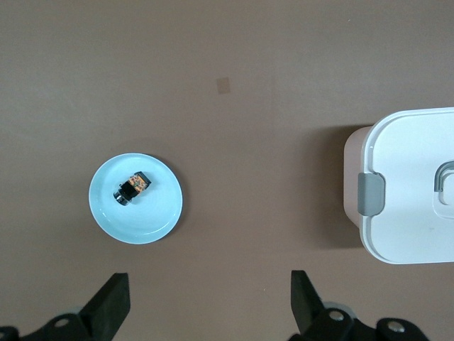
Looking at the gripper, is the light blue plate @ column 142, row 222 off to its left or its right? Answer: left
distance from camera to the light blue plate? Measure in meters. Answer: 0.565
